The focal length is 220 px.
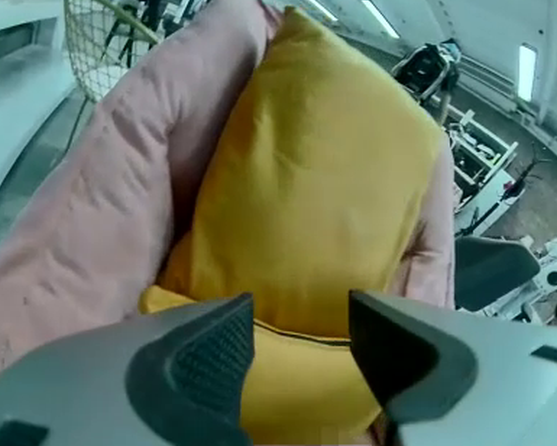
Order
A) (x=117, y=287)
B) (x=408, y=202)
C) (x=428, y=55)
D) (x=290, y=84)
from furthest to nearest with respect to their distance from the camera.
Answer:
1. (x=428, y=55)
2. (x=408, y=202)
3. (x=290, y=84)
4. (x=117, y=287)

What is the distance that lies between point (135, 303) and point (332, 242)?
223 mm

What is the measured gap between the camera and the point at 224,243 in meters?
0.239

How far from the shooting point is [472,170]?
2737mm

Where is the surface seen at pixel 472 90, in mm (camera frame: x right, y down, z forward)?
(3698, -2407, 2721)

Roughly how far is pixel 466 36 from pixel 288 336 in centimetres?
459.8

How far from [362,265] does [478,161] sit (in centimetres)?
407.6

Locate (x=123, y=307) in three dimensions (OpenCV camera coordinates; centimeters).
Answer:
(-13.9, 8.0, 17.6)

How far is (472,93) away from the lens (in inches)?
108.12

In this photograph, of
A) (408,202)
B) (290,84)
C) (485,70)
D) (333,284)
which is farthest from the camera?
(485,70)

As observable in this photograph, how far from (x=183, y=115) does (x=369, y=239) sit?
0.292m

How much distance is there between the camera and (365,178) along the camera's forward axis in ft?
0.884

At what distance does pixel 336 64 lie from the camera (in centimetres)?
23.2

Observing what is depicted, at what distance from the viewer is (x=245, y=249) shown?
23.8cm

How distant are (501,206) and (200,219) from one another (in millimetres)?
4132

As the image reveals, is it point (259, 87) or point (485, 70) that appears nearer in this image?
point (259, 87)

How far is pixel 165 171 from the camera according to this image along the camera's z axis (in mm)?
244

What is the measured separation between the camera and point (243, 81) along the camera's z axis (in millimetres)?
271

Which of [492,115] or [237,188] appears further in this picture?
[492,115]

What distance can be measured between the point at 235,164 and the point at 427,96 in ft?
5.045

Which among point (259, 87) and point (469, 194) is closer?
point (259, 87)

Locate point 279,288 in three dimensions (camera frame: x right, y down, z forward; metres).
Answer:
(0.001, 0.076, 0.253)

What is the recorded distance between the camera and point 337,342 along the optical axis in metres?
0.259
